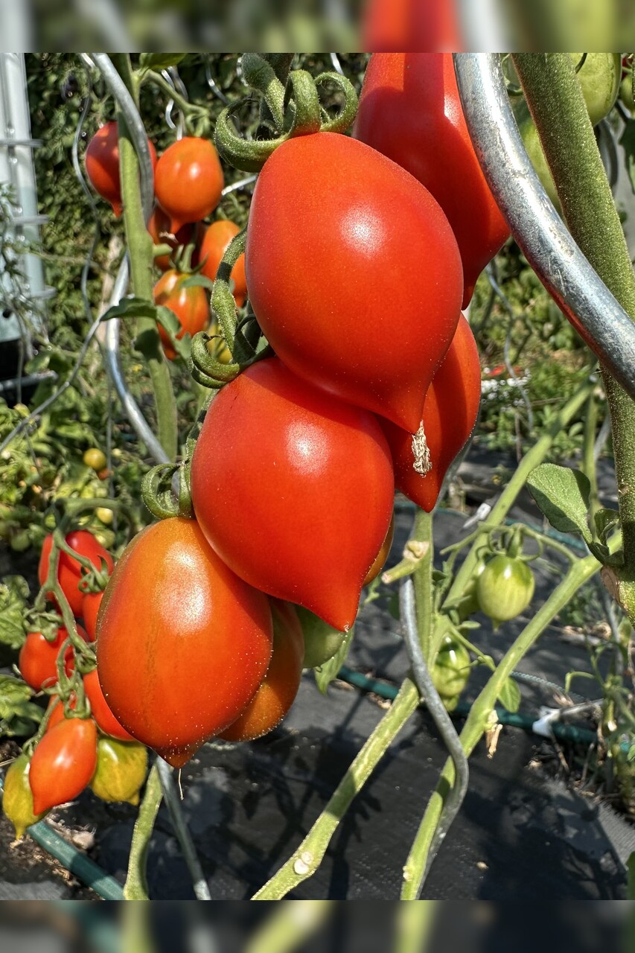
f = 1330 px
How wide does the hand have to open to take the tomato cluster near (306,417)?
3.7 inches
Which object, the large red tomato near (353,272) or the tomato cluster near (306,417), has the longer longest side?
the tomato cluster
Please check if the large red tomato near (353,272)'s width goes beyond 1 inch. (yes/no)
yes
